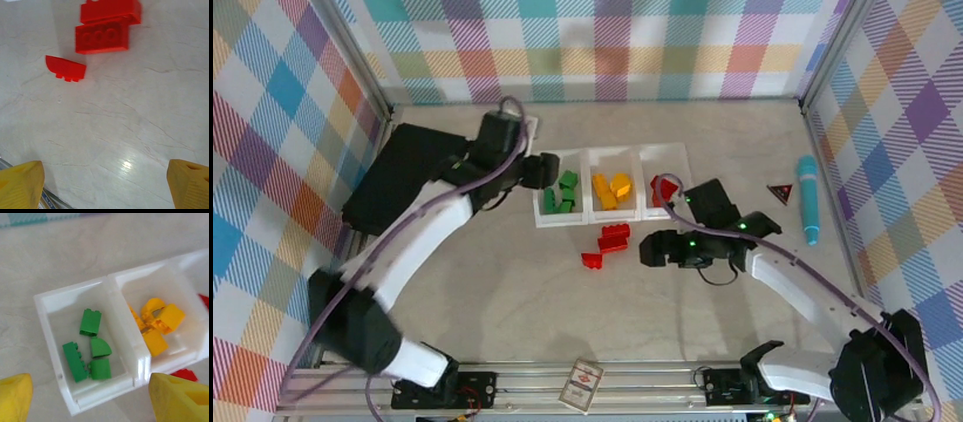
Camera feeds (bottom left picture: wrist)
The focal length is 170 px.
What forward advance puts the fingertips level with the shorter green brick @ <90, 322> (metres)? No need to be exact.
0.20m
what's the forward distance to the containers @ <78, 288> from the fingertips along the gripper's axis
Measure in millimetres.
192mm
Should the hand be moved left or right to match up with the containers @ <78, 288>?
Left
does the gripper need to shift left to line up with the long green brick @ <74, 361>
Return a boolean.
True
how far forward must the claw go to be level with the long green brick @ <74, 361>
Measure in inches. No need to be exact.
6in
